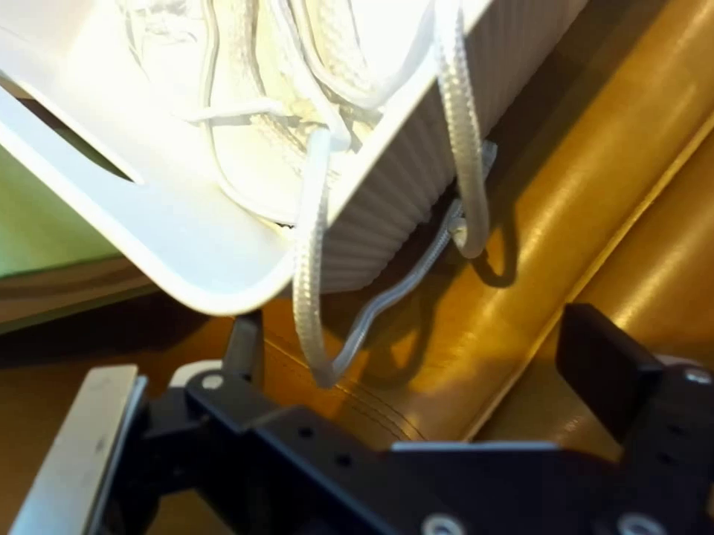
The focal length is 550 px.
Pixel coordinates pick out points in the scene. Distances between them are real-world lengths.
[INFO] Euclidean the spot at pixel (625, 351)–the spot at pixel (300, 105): 229 millimeters
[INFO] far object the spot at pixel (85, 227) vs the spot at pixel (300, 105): the spot at pixel (300, 105)
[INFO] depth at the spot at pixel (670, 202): 276 millimeters
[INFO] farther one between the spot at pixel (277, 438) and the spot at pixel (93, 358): the spot at pixel (93, 358)
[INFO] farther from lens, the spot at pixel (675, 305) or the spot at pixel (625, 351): the spot at pixel (675, 305)
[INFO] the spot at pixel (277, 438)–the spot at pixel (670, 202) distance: 256 millimeters
